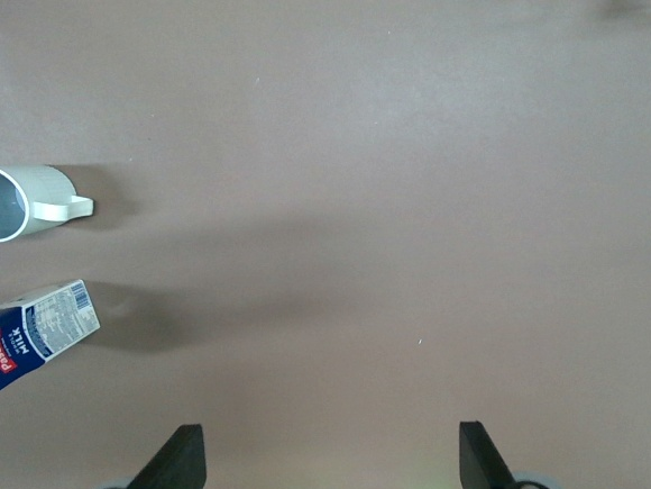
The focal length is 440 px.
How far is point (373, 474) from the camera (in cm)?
67.2
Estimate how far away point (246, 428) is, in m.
0.644
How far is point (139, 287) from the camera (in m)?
0.582
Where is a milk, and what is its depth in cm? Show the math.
Location: (46, 328)
Edge pixels: (20, 299), (54, 356)
Size in the image = √((54 - 20)² + (356 - 299)²) = 66 px
True size ≈ 7.3 cm
Depth = focal length · true size / size in the image = 440 · 7.3 / 66 = 48.7 cm
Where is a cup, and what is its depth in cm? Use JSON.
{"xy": [34, 201], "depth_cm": 46.4}
